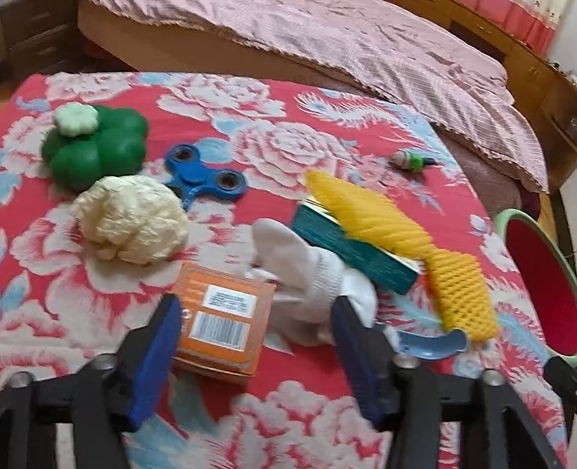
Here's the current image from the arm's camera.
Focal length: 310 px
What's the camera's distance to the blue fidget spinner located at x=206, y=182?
It's about 223 mm away.
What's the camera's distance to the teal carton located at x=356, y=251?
It's about 188 mm away.
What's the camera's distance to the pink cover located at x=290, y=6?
It's about 829 mm away.
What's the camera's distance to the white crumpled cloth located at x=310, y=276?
It's about 163 mm away.
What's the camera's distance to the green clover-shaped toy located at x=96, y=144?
It's about 193 mm away.
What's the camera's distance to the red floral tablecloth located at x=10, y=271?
It's about 145 mm away.
